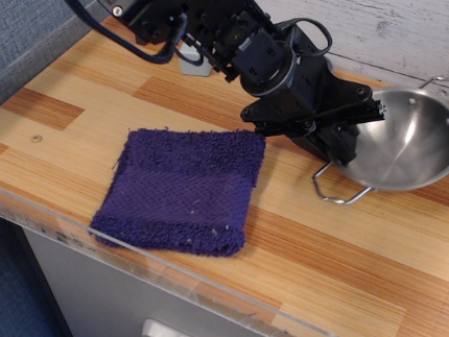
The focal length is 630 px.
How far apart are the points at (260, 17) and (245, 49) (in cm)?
2.6
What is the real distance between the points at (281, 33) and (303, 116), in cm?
5.7
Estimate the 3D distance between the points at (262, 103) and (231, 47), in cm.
8.7
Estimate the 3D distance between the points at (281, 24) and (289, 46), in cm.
2.5
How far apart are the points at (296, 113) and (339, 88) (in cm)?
3.3
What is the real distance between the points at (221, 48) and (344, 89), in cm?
8.9
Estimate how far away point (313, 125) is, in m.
0.448
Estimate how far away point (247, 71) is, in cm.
38.1
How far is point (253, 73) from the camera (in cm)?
38.3
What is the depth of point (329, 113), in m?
0.419
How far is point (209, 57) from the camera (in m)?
0.362
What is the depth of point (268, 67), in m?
0.387
